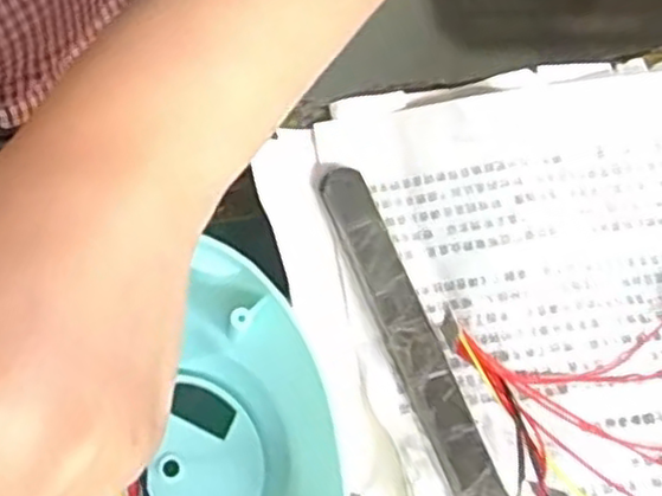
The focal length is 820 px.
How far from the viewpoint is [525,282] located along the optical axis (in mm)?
312

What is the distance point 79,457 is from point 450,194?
20.1cm

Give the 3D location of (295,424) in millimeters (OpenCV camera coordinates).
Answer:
(-11, 48, 231)

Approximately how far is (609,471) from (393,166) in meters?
0.129

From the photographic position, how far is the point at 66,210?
0.171 meters

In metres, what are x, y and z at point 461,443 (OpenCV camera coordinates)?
(0.043, 0.066, 0.296)

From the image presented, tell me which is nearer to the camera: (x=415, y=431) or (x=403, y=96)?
(x=415, y=431)

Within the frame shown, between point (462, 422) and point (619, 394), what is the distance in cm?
5.6

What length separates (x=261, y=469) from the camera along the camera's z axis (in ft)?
0.794

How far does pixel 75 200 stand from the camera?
0.173 m

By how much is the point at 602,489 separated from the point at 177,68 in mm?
206

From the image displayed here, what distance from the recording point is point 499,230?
31.7cm

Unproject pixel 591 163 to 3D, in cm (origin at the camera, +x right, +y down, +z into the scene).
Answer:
(9.6, -3.3, 32.7)

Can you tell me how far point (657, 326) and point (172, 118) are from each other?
0.209 metres

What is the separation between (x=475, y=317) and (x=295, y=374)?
105 mm

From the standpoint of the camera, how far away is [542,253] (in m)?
0.314

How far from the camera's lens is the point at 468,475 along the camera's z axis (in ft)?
0.959

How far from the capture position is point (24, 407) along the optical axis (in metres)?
0.145

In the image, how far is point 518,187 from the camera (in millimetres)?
318
